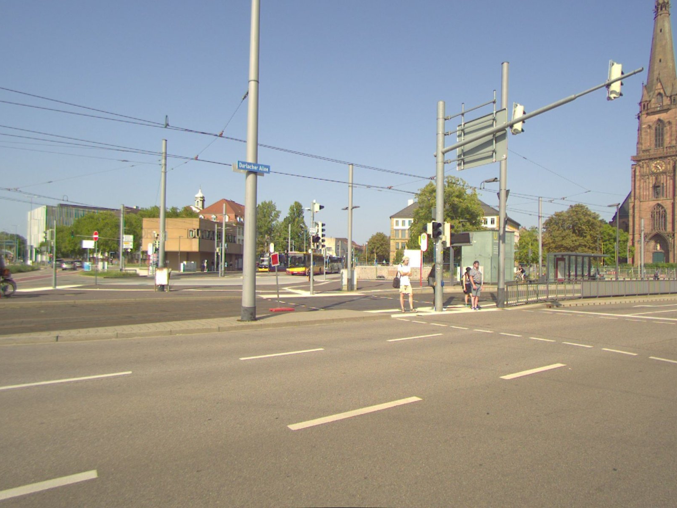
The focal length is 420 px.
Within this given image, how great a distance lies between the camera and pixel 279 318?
34.1 feet

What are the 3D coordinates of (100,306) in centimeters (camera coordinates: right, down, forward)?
(-799, 169, 1417)

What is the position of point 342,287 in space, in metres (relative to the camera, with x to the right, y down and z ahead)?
(0.25, 1.92, 24.76)

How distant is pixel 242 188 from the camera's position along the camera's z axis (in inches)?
422

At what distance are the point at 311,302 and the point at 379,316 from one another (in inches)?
223

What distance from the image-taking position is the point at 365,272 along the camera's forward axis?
1746 inches

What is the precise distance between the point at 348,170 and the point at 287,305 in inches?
494

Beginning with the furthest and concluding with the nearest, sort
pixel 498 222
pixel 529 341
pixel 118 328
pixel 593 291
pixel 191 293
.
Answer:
1. pixel 593 291
2. pixel 191 293
3. pixel 498 222
4. pixel 118 328
5. pixel 529 341

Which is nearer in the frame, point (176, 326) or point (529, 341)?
point (529, 341)

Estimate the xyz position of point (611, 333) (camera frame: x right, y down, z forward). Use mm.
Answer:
(5576, 1558, 8382)

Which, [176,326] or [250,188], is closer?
[176,326]

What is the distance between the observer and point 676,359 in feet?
20.6

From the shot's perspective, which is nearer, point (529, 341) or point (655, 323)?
point (529, 341)

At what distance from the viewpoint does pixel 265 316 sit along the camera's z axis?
11107mm

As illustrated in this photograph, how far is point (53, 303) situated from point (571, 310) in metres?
17.6

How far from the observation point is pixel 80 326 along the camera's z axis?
8.86 metres

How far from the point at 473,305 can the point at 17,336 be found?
1287 cm

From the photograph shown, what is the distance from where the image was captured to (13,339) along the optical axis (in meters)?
7.89

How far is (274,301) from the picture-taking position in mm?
16568

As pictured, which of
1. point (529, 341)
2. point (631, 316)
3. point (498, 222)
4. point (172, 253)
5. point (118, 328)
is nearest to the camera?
point (529, 341)

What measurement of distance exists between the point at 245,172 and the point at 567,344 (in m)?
8.00

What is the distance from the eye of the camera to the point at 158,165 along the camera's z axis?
72.9ft

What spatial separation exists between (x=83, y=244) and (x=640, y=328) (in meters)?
47.9
